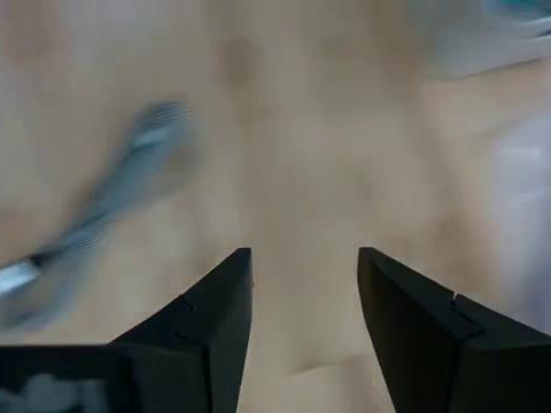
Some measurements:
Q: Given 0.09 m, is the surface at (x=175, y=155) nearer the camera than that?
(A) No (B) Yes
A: A
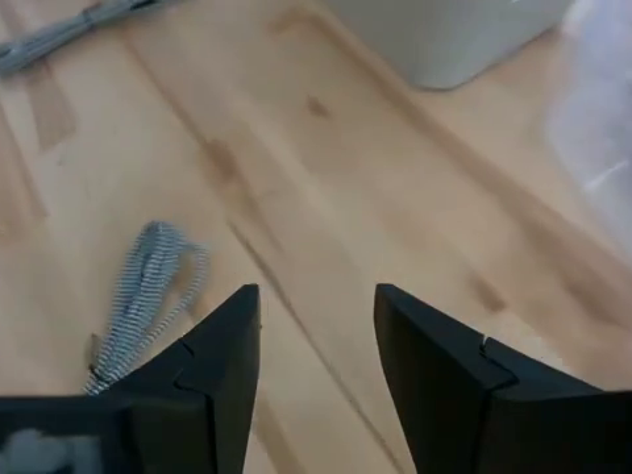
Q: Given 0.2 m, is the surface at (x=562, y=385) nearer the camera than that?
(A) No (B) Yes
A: B
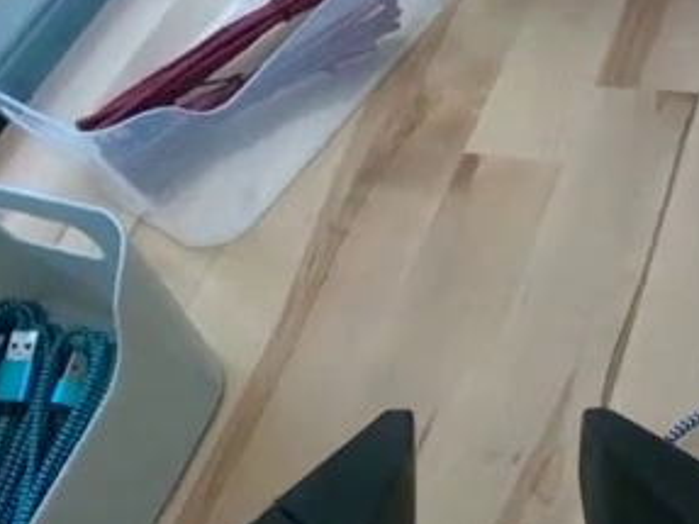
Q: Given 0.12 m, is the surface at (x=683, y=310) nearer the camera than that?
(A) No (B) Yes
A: A
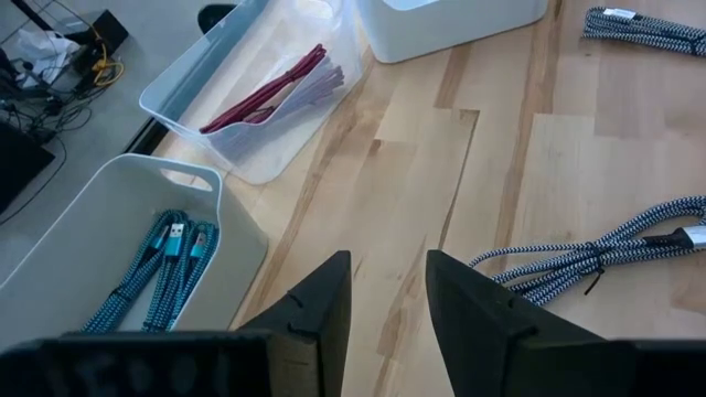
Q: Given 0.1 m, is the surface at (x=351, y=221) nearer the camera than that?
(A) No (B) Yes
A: A
